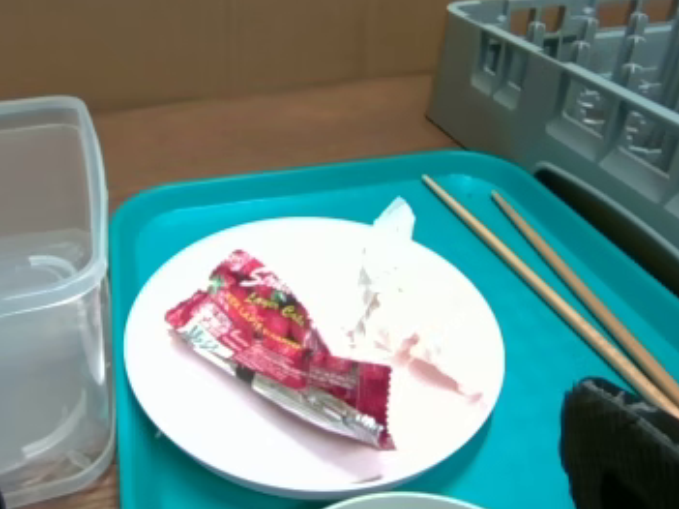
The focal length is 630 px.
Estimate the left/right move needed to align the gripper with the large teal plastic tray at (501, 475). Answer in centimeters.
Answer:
10.1 to the right
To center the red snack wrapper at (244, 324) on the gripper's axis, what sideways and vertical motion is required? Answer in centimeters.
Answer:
1.0 to the left, 13.5 down
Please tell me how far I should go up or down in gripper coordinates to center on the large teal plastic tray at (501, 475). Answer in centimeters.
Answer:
15.7 down
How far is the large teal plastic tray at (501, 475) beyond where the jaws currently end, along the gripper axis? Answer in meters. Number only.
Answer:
0.113
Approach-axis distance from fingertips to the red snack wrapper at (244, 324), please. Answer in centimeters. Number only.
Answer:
18.5
